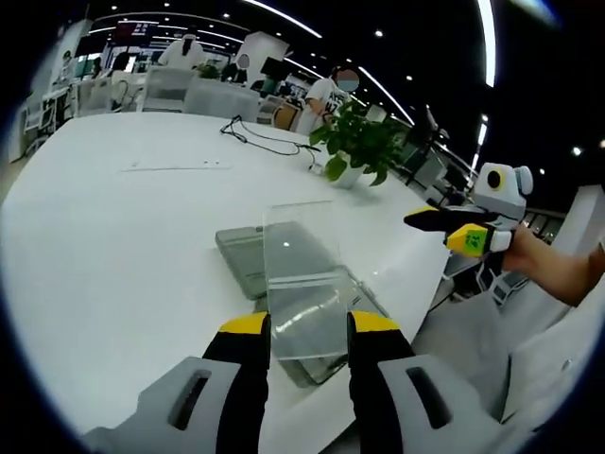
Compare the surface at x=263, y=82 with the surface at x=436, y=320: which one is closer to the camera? That would be the surface at x=436, y=320.
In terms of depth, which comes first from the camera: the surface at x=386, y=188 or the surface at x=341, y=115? the surface at x=341, y=115
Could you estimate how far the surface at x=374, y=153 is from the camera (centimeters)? 62 cm or so.
